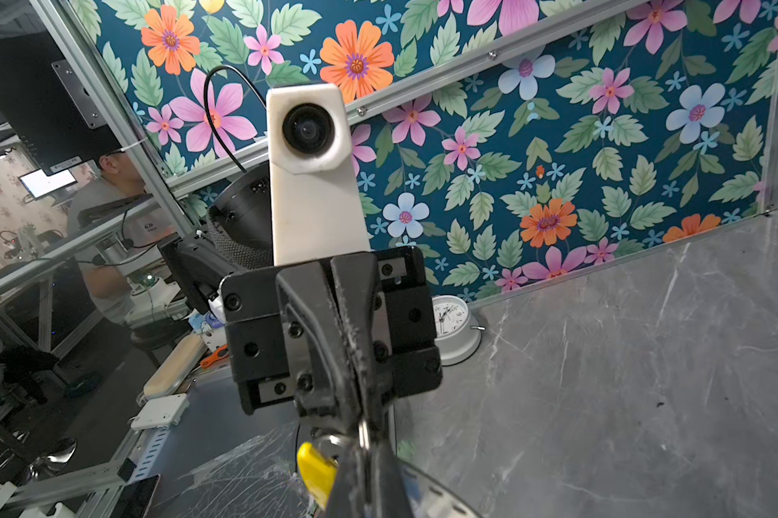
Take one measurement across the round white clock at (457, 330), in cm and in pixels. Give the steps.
Real span ≈ 10.5 cm
Edges: (455, 296), (459, 361)
Span in the image = √((459 − 455)² + (361 − 296)²) = 65 px
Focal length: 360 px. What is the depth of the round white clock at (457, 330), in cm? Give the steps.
Distance = focal length × real span / span in the image = 360 × 10.5 / 65 = 58.2 cm
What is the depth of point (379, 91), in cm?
57.0
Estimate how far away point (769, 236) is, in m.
0.563
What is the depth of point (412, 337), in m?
0.179
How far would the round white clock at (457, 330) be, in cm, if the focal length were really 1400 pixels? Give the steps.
Distance = focal length × real span / span in the image = 1400 × 10.5 / 65 = 226.2 cm
